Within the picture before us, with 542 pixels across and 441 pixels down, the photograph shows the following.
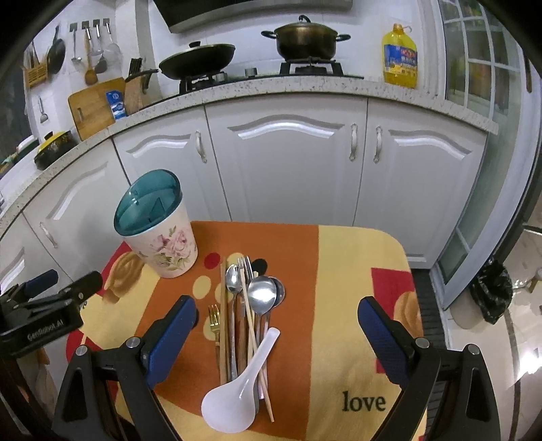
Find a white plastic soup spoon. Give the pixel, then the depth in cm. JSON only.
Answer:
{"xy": [237, 394], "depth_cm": 16.9}

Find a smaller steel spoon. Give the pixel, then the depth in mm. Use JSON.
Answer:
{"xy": [233, 278], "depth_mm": 292}

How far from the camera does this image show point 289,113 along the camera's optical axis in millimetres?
470

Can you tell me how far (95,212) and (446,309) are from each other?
1.498 m

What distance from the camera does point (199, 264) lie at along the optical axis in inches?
13.18

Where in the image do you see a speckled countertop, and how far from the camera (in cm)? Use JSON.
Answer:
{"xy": [305, 90], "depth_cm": 40.1}

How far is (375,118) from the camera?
0.428 metres

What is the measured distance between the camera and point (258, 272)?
312 mm

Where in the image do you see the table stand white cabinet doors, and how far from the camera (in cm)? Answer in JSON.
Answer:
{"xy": [288, 163], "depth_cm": 57.6}

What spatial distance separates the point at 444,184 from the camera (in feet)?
1.614

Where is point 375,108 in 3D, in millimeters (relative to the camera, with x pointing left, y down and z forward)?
(-263, -338, 408)

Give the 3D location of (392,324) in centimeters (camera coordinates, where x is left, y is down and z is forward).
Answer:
(-5.4, 3.8, 7.8)

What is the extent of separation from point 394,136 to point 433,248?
52.8 centimetres

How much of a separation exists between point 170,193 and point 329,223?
53.9 cm

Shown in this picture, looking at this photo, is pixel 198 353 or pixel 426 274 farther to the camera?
pixel 426 274

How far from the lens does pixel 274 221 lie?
29.48 inches

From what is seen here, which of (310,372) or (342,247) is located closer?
(310,372)

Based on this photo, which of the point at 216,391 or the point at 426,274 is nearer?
the point at 216,391

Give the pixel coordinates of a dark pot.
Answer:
(305, 41)

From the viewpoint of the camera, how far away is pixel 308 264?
0.314 metres

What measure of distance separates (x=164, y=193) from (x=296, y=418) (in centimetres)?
36.9

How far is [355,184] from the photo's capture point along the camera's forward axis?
0.582m

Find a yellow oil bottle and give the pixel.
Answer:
[400, 55]
